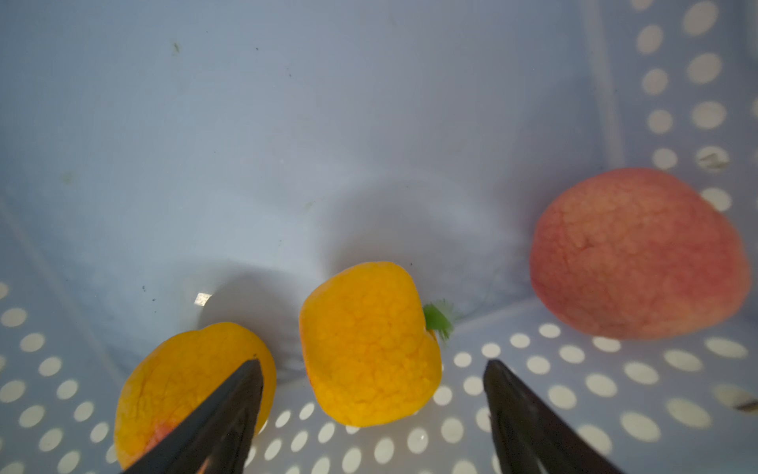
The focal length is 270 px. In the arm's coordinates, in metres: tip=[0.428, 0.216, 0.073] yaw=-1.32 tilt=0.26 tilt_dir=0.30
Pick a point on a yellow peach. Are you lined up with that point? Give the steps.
Yellow peach: pixel (369, 341)
Where the gripper would land: (372, 378)
Offset right in the picture: about 0.000 m
Offset up in the picture: about 0.010 m
Picture right, in the arm's axes = (cos(yaw), sin(yaw)) = (cos(-1.32), sin(-1.32)) = (0.248, -0.969)
Picture up, in the arm's axes = (-sin(yaw), cos(yaw)) = (0.969, 0.248)
Move = offset right * picture right + offset up * picture up = 0.000 * (0.248, -0.969) + 0.010 * (0.969, 0.248) = (0.010, 0.002) m
Target = tip + move = (0.428, 0.216) + (0.010, 0.002) = (0.438, 0.218) m
Distance to move = sqrt(0.010^2 + 0.002^2) = 0.010 m
Lined up (within 0.02 m)? 0.010 < 0.02, so yes
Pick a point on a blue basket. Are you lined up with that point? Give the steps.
Blue basket: pixel (287, 123)
Where the gripper would land: (372, 378)
Offset right in the picture: about -0.040 m
Offset up in the picture: about 0.088 m
Picture right, in the arm's axes = (cos(yaw), sin(yaw)) = (cos(-1.32), sin(-1.32)) = (0.248, -0.969)
Picture up, in the arm's axes = (-sin(yaw), cos(yaw)) = (0.969, 0.248)
Move = offset right * picture right + offset up * picture up = -0.040 * (0.248, -0.969) + 0.088 * (0.969, 0.248) = (0.075, 0.061) m
Target = tip + move = (0.428, 0.216) + (0.075, 0.061) = (0.503, 0.277) m
Distance to move = sqrt(0.075^2 + 0.061^2) = 0.097 m
Lined up (within 0.02 m)? 0.097 >= 0.02, so no
